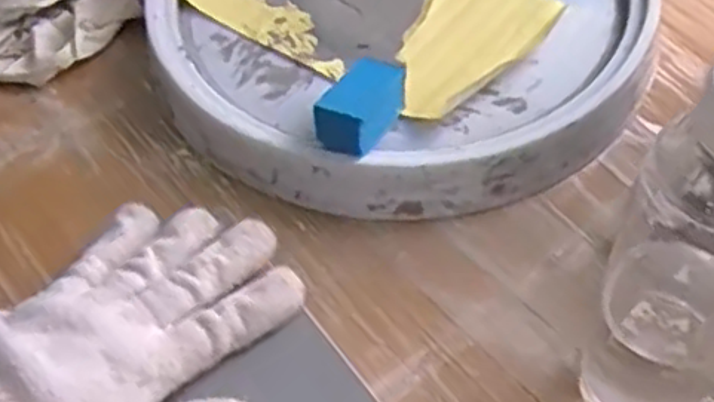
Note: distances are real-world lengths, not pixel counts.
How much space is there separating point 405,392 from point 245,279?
0.09m

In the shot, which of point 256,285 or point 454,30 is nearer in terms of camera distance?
point 256,285

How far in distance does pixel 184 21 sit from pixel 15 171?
0.13 metres

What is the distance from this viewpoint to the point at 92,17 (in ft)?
1.74

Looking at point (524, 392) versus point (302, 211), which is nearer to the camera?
point (524, 392)

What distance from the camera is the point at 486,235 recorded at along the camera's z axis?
0.44 meters

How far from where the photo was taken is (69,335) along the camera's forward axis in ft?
1.18

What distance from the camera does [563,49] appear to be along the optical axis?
49.0 cm

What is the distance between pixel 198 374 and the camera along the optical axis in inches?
15.07

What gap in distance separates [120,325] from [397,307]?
0.13 meters

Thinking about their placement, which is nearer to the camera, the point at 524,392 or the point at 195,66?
the point at 524,392

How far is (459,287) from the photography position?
0.42 m

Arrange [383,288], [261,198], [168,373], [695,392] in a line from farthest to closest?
[261,198], [383,288], [168,373], [695,392]

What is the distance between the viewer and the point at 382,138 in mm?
455

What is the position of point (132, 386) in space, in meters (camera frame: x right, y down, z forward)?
(-0.089, 0.074, 0.353)

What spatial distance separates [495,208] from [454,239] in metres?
0.03

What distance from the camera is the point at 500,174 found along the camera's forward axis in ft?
1.44

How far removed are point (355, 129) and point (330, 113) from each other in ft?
0.05

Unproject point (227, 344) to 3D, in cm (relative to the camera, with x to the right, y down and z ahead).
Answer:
(-5.6, 6.3, 38.5)

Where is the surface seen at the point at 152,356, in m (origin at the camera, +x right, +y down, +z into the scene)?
(-0.083, 0.063, 0.360)

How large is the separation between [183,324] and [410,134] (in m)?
0.16

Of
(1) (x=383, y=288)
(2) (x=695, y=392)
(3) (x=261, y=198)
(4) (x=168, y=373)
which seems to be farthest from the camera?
(3) (x=261, y=198)

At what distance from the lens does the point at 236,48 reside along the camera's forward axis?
50.3 cm
